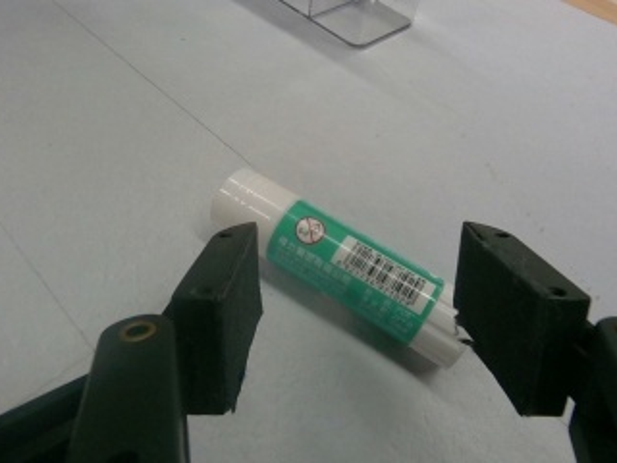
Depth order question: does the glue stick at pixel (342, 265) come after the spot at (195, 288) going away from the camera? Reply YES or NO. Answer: YES
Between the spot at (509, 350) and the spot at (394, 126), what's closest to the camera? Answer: the spot at (509, 350)
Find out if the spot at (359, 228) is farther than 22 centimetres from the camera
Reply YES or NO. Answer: NO
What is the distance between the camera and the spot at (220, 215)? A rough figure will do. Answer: 15 centimetres
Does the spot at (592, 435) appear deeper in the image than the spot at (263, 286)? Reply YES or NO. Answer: NO
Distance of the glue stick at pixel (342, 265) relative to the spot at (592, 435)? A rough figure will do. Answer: 8 centimetres
